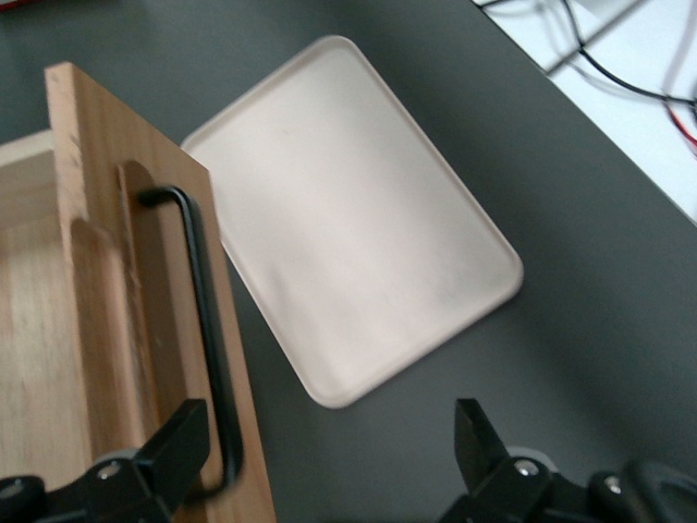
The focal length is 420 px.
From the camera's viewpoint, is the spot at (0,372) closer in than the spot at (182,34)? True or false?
True
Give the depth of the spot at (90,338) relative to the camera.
Approximately 17.3 centimetres
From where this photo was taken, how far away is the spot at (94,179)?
Approximately 19.8 centimetres
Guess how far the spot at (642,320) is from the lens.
Approximately 42.1 centimetres
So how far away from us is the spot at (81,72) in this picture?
Approximately 21.2 centimetres
